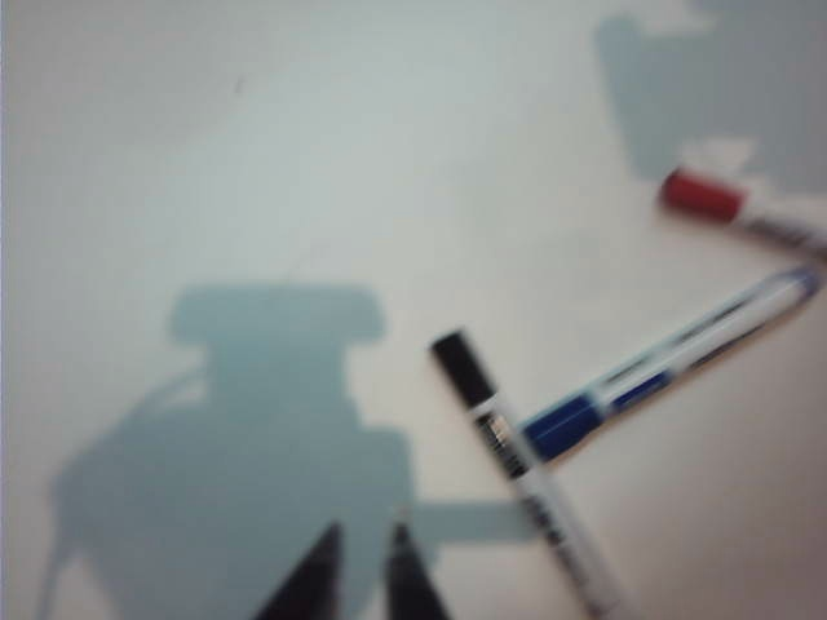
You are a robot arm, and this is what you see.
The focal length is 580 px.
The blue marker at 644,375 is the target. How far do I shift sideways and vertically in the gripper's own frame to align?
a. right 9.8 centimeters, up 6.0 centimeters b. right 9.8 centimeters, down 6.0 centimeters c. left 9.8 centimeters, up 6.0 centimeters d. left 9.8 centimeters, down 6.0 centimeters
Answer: b.
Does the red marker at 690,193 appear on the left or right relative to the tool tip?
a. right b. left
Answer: a.
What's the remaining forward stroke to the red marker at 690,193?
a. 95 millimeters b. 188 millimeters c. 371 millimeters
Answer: b.
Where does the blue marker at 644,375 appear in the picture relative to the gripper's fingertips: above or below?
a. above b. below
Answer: a.
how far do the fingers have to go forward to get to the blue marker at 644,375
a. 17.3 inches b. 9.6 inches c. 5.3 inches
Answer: c.
